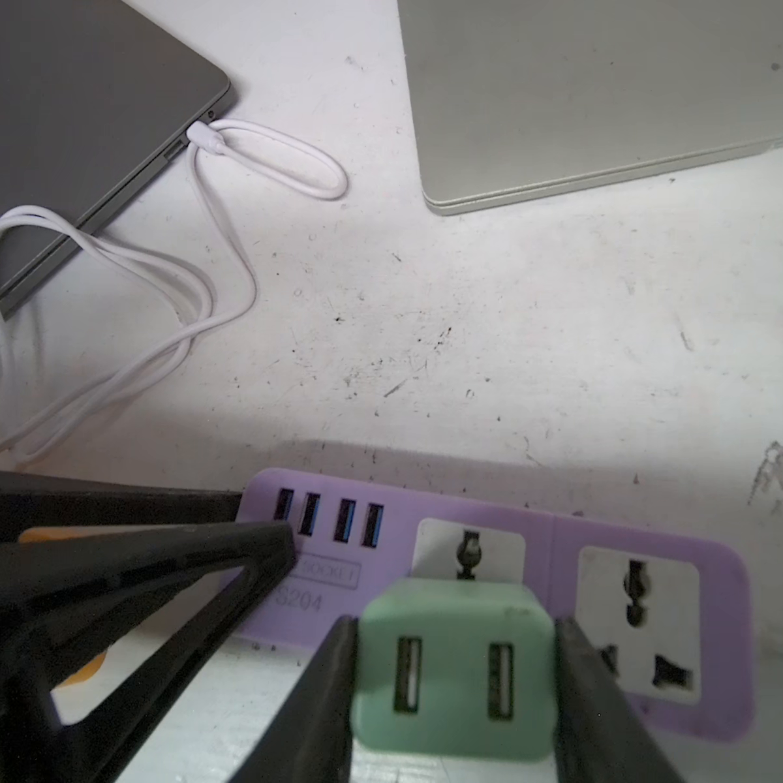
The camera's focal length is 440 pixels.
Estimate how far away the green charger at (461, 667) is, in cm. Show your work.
Real size ≈ 3.7 cm
Edge pixels: (357, 661), (555, 674)
Apparent size = √((555 − 357)² + (674 − 661)²) = 198 px
Depth = focal length × real size / apparent size = 440 × 3.7 / 198 = 8.2 cm
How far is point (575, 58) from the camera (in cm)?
22.1
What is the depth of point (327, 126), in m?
0.24
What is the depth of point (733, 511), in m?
0.16
